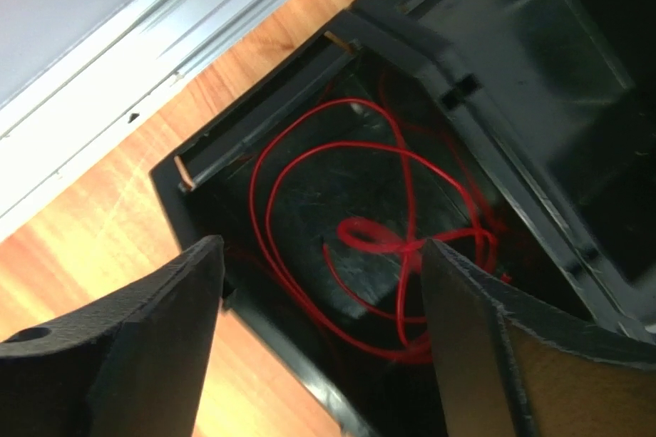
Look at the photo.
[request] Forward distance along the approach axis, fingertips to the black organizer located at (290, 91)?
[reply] 8.7 cm ahead.
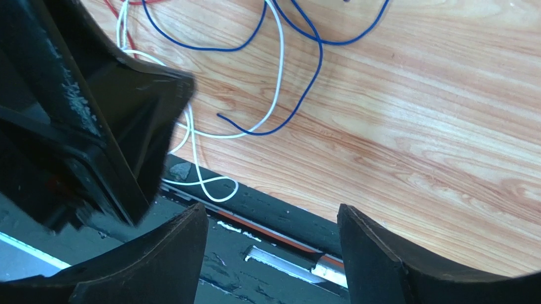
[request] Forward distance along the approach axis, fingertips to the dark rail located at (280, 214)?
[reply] 6.8 cm ahead.
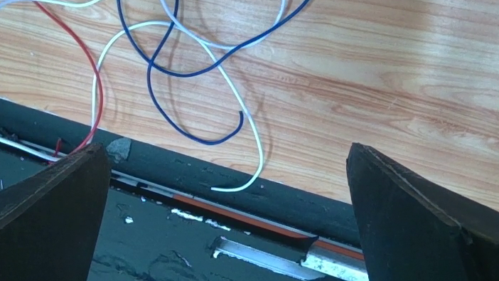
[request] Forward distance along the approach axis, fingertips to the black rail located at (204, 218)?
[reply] 4.8 cm ahead.
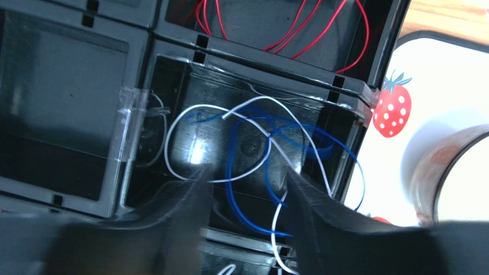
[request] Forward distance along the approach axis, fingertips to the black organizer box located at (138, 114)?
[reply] 2.8 cm ahead.
